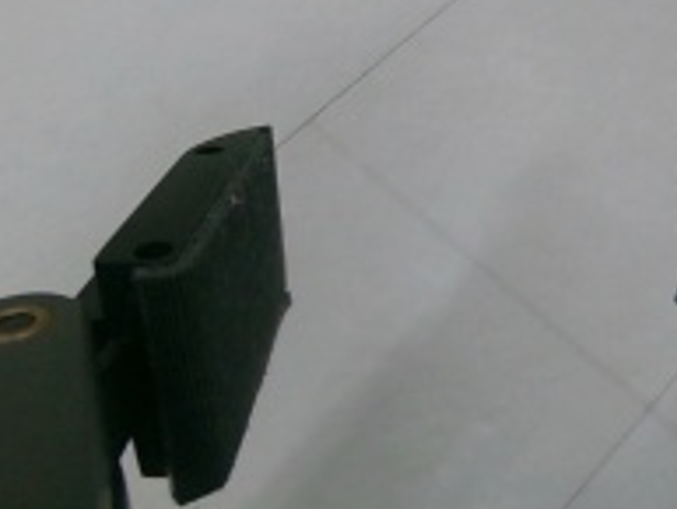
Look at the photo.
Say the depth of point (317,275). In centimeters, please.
15.4 centimeters
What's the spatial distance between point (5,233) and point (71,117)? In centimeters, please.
3.0 centimeters
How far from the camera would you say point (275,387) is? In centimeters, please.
14.5 centimeters
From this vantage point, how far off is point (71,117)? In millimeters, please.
179 millimeters
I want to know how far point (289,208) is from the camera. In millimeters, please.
162 millimeters
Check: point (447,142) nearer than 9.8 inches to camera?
yes
